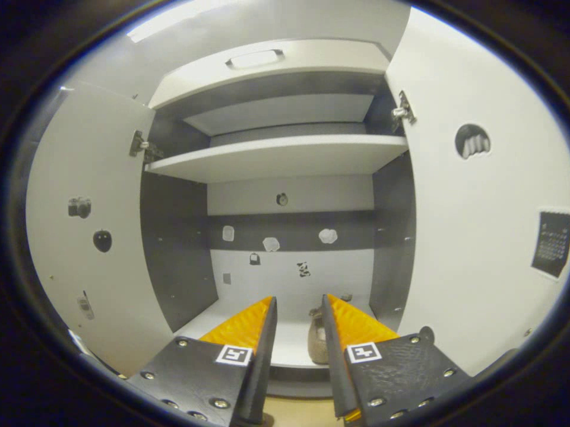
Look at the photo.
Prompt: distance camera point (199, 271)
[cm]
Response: It's 48.9 cm away.

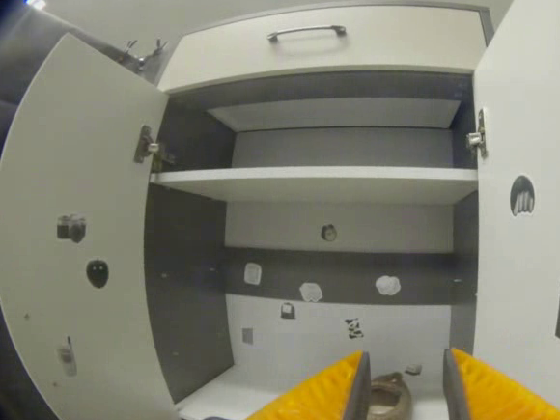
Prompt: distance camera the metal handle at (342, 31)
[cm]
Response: It's 35.9 cm away.

